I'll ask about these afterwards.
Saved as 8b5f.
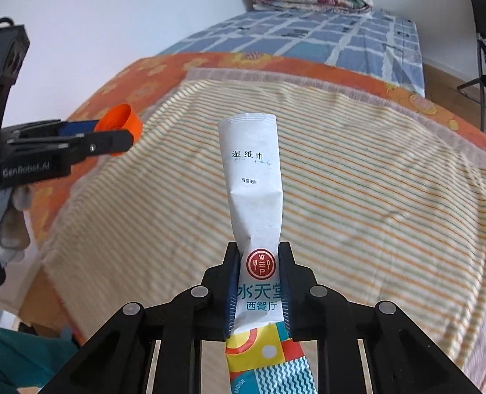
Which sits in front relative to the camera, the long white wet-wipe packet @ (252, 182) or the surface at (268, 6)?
the long white wet-wipe packet @ (252, 182)
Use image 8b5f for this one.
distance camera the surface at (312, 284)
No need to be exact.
roughly 85 mm
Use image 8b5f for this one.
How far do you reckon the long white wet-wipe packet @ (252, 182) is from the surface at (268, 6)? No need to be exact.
roughly 1363 mm
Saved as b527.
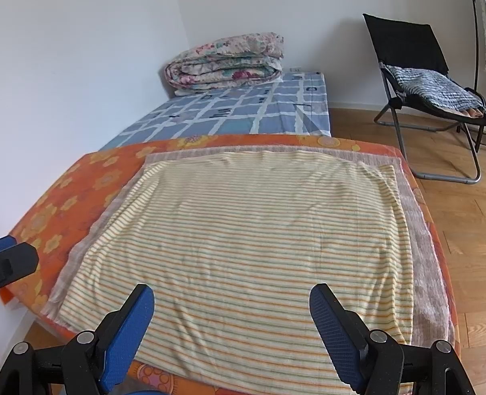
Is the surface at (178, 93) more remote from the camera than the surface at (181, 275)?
yes
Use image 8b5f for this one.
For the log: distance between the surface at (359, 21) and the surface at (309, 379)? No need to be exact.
roughly 1169 mm
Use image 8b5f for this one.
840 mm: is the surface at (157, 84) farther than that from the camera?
no
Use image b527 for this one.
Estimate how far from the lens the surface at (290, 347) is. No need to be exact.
roughly 236 mm
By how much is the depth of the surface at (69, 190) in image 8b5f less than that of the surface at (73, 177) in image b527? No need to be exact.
407 mm
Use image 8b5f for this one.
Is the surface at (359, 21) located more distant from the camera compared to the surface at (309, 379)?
yes
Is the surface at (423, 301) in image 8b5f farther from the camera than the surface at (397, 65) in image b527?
no
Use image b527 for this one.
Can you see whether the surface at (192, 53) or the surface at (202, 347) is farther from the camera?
the surface at (192, 53)
